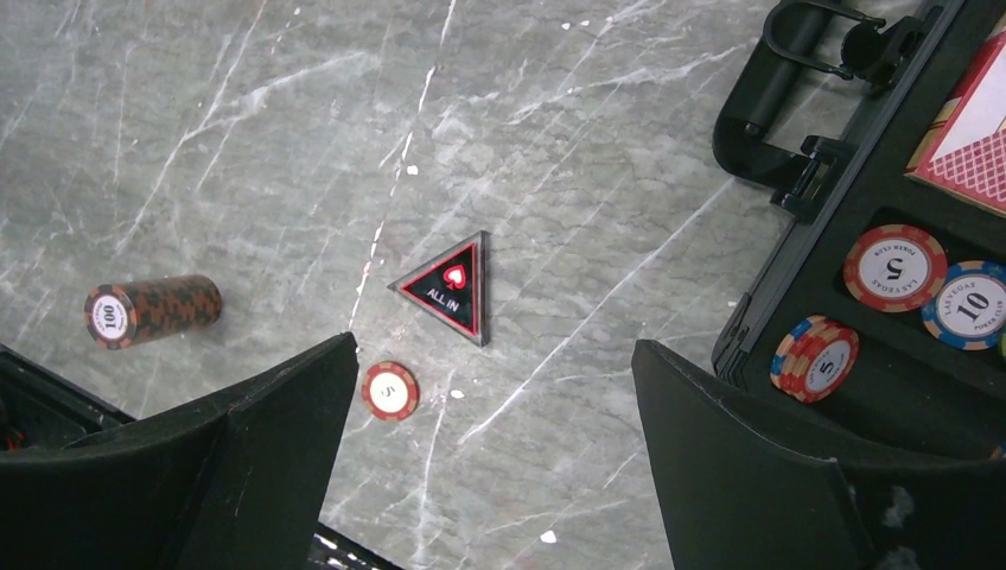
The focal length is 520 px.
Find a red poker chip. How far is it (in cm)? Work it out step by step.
Position in the image: (389, 391)
Opposite edges: (390, 361), (390, 419)
Apparent size = 419 − 361 = 58 px
Actual size ≈ 3.9 cm
Distance = focal length × actual size ÷ apparent size = 520 × 3.9 ÷ 58 = 35.0 cm
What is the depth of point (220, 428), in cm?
8.2
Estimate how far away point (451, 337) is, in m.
0.324
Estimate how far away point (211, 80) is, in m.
0.346
